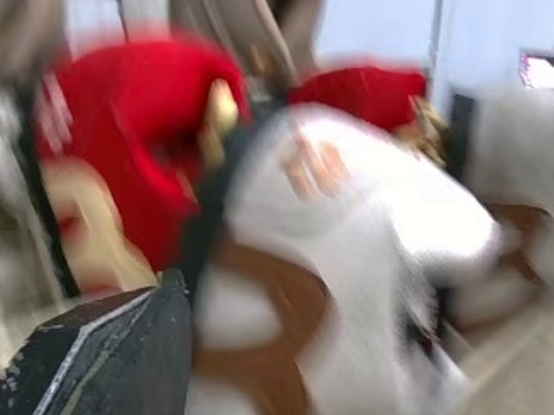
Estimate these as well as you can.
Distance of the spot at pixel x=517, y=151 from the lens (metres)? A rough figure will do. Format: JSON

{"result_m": 0.24}

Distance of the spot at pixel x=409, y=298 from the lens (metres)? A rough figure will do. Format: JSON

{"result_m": 0.14}

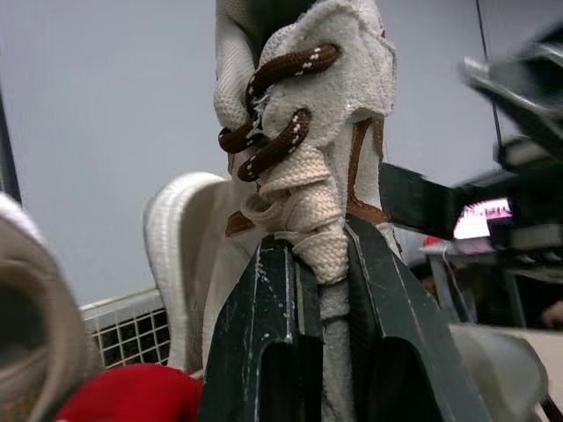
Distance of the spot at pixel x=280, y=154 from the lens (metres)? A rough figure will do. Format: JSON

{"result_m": 0.08}

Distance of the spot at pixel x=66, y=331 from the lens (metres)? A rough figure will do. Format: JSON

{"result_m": 0.15}

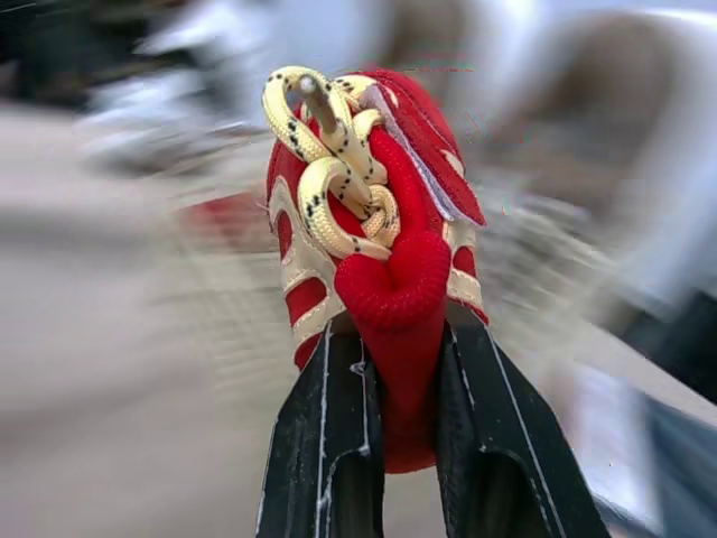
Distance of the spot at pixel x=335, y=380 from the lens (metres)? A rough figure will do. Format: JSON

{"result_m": 0.06}

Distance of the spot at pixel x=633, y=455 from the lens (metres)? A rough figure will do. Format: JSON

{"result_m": 0.36}

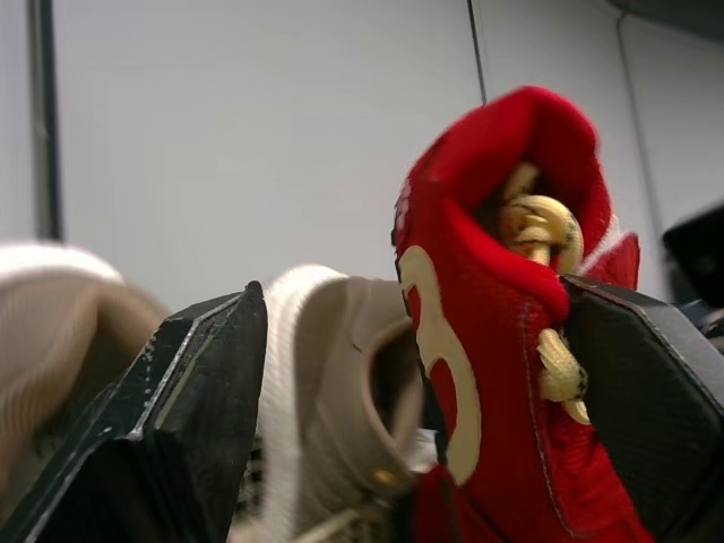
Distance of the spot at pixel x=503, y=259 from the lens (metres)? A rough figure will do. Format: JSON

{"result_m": 0.09}

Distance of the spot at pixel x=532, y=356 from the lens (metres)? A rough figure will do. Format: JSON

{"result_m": 0.09}

